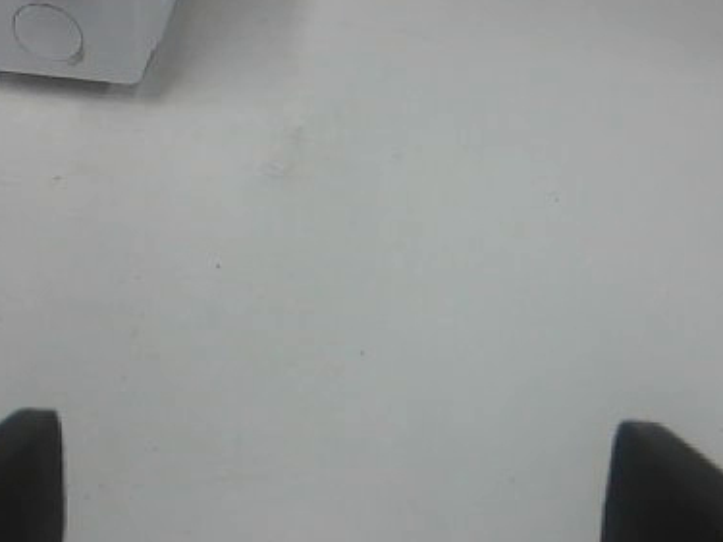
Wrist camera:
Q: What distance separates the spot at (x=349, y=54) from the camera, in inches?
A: 22.4 in
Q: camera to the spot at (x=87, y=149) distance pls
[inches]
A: 19.8 in
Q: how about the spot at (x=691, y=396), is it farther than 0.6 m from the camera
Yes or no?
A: no
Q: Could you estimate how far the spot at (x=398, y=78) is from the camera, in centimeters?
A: 55.8 cm
